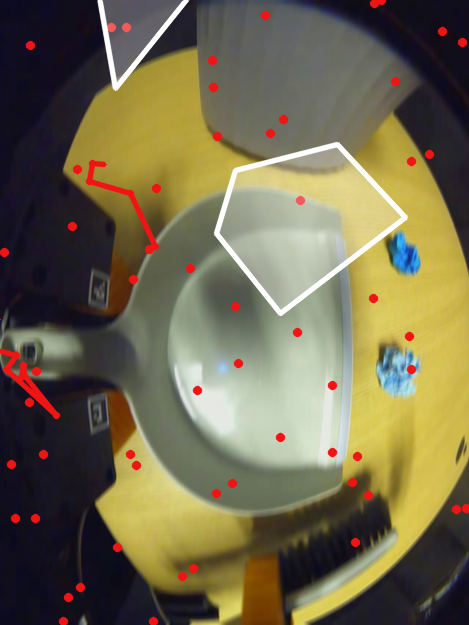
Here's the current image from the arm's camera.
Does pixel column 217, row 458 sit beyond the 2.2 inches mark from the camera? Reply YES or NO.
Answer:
YES.
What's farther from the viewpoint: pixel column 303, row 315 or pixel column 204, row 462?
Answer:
Pixel column 303, row 315, it's more distant.
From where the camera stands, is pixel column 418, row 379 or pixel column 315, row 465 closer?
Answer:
Pixel column 315, row 465, I think.
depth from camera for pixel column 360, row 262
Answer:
Roughly 7.7 inches.
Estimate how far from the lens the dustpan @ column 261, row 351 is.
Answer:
I'd say 5.8 inches.
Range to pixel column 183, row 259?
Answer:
Maybe 5.5 inches.
